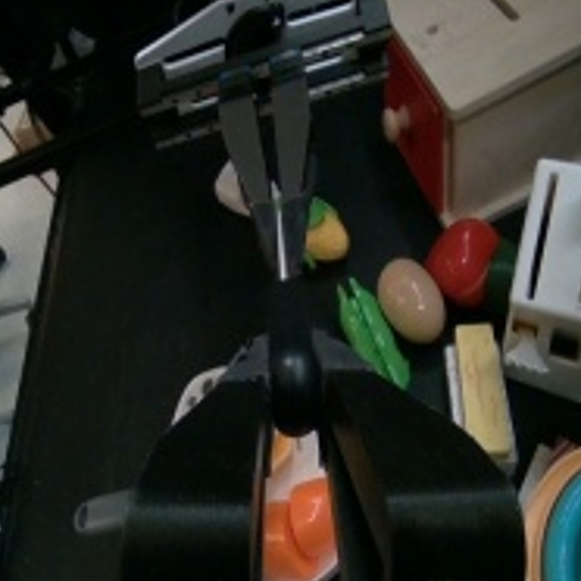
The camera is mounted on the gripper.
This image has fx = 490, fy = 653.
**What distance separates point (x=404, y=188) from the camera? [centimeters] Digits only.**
54.5

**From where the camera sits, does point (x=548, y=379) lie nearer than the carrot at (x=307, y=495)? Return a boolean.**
false

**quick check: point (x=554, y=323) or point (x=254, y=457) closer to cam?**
point (x=254, y=457)

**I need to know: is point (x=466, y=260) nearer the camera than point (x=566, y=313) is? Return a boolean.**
false

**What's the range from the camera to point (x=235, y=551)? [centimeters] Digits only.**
7.1

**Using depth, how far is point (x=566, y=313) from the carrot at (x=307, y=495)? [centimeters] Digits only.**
18.9

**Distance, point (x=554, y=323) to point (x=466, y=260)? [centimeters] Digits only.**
9.3

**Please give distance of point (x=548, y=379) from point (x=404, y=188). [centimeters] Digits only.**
22.3

